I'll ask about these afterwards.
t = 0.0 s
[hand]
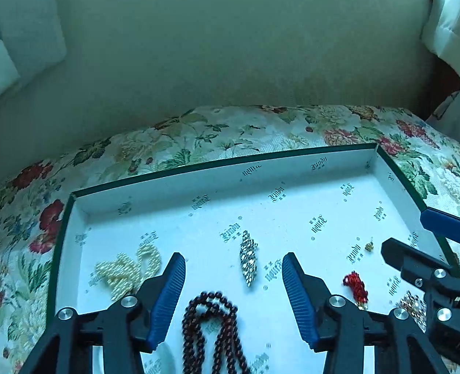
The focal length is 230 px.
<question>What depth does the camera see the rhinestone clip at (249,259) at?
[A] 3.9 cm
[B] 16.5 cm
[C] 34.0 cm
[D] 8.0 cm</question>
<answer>B</answer>
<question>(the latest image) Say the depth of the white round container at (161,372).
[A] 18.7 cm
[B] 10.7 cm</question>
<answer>B</answer>
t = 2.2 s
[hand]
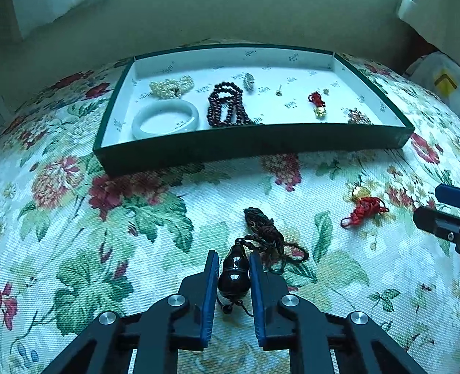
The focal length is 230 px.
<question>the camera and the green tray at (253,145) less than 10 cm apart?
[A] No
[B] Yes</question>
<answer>A</answer>
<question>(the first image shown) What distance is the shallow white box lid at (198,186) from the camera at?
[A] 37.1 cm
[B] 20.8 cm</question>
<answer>B</answer>
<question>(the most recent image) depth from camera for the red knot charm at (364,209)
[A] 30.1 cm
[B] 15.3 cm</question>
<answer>B</answer>
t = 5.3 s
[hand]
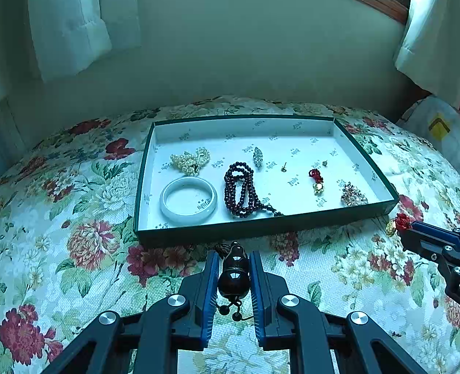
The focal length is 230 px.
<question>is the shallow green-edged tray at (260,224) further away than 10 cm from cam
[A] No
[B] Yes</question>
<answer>B</answer>
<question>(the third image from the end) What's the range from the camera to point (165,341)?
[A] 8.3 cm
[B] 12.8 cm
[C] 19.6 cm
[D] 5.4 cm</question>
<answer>B</answer>
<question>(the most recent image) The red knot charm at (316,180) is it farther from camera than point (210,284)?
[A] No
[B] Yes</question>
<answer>B</answer>
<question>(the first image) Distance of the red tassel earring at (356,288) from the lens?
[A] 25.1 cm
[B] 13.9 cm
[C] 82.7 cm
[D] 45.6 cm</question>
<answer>B</answer>
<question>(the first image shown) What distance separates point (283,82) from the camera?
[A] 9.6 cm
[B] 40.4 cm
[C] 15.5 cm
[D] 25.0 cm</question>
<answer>B</answer>
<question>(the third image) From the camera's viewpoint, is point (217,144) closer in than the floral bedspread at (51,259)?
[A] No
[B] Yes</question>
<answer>A</answer>
